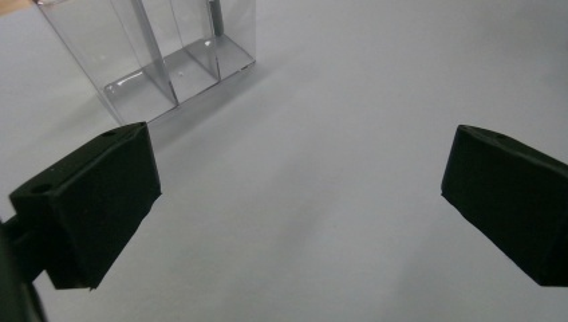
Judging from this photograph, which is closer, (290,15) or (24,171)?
(24,171)

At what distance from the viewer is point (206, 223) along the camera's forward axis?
18.6cm

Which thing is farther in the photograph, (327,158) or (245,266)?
(327,158)

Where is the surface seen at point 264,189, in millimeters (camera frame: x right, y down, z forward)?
(-12, 20, 200)

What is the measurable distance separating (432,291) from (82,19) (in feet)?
0.787

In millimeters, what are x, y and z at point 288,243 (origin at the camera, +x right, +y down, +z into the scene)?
(4, 52, 182)

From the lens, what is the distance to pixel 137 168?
7.9 centimetres

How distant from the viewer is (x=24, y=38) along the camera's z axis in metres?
0.265

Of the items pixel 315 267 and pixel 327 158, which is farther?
pixel 327 158

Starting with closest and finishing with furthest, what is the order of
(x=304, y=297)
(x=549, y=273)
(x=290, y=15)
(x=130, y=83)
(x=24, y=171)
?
(x=549, y=273), (x=304, y=297), (x=24, y=171), (x=130, y=83), (x=290, y=15)

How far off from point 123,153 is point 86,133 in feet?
0.588

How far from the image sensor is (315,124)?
232 millimetres

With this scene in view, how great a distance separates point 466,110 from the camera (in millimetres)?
246

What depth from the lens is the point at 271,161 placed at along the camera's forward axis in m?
0.212

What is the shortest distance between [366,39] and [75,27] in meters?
0.244

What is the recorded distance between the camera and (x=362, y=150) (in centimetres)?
22.1

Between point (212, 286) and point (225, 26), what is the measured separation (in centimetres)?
17.7

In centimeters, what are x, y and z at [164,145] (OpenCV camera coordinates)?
(-8.8, -1.1, 21.4)

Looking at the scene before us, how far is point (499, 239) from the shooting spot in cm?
7.3

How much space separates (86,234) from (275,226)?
134 millimetres

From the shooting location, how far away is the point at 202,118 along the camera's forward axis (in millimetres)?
229

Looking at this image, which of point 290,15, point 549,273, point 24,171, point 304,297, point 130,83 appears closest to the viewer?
point 549,273

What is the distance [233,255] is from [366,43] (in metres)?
0.235
